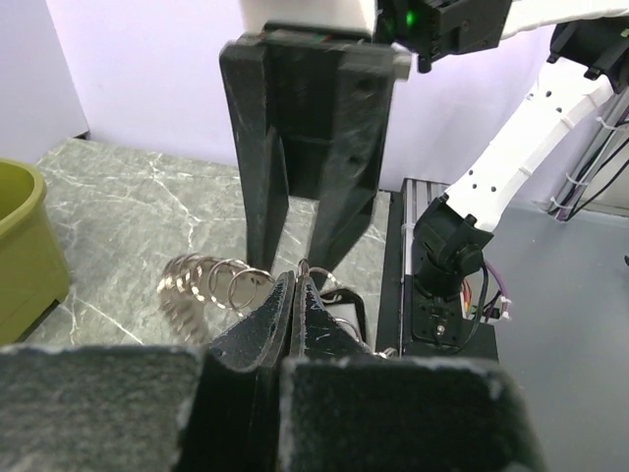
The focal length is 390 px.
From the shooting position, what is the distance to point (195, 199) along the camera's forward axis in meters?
0.70

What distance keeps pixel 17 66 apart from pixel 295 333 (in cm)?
84.9

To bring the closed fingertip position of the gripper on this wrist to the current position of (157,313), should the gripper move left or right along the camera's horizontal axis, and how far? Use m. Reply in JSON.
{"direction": "left", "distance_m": 0.203}

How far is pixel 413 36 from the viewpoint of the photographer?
250mm

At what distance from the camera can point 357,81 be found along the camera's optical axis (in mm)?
151

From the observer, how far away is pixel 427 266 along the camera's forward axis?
0.53 metres

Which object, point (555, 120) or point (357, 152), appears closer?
point (357, 152)

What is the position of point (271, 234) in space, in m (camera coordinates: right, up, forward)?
(-0.021, 0.002, 0.193)

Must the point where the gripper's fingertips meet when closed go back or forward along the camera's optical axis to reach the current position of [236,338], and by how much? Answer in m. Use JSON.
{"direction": "back", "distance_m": 0.064}

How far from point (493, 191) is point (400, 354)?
232 mm

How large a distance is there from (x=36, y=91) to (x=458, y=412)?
92.4cm

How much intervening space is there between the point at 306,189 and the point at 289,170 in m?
0.02

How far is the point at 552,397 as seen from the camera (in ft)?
1.51

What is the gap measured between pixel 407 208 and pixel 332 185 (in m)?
0.57

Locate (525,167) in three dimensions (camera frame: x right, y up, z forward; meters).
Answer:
(0.236, 0.079, 0.424)

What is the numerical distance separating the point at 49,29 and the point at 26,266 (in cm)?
53.7

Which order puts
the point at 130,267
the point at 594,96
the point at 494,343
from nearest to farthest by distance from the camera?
the point at 594,96
the point at 494,343
the point at 130,267

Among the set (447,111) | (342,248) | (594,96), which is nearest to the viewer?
(342,248)

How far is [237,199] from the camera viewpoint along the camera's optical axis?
711 millimetres

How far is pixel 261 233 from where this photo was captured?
0.600 ft

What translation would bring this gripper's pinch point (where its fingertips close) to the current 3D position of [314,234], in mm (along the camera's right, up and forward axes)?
(7, 19, 29)

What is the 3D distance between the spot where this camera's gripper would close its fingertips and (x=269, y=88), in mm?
85

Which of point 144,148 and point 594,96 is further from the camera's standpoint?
point 144,148

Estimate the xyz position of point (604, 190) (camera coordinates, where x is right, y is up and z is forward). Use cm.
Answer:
(54.7, 9.0, 71.3)

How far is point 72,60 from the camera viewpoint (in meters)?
0.76

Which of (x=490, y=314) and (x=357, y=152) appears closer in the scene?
(x=357, y=152)

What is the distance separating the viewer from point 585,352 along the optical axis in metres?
0.51
